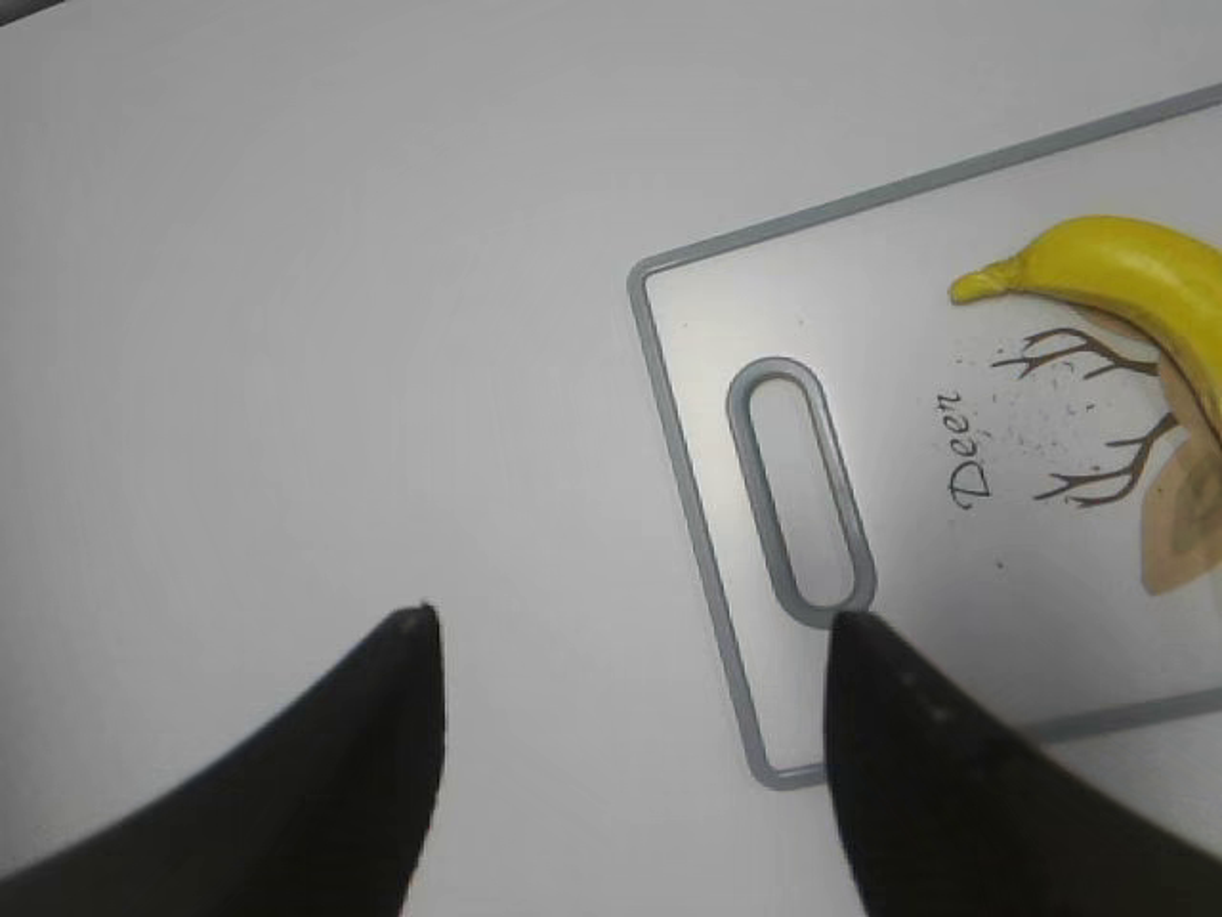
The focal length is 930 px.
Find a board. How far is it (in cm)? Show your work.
Pixel: (841, 249)
Opposite edges: (922, 177), (1063, 740)
Span in the image = sqrt((1063 - 922)^2 + (740 - 177)^2) = 580 px
True span: about 22.2 cm
Distance from the camera = focal length * true span / span in the image = 930 * 22.2 / 580 = 35.6 cm
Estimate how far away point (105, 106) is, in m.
0.476
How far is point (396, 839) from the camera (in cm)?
10.1
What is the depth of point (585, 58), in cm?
41.8
